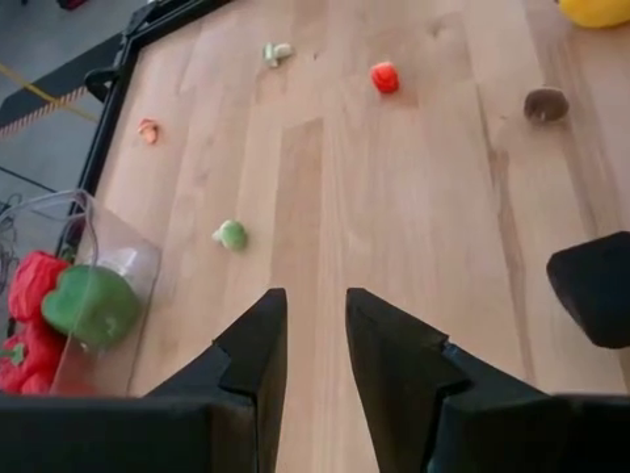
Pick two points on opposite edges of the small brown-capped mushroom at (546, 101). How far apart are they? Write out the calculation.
True span ≈ 2.5 cm
Opposite edges: (546, 87), (546, 122)
Span in pixels = 122 - 87 = 35 px
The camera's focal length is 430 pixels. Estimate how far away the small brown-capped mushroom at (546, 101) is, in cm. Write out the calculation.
Depth = focal length × true span / span in pixels = 430 × 2.5 / 35 = 30.7 cm
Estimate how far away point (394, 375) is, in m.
0.075
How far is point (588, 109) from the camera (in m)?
0.300
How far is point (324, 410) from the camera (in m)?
0.306
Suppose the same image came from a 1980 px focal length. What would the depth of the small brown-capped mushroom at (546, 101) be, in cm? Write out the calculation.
Depth = focal length × true span / span in pixels = 1980 × 2.5 / 35 = 141.4 cm
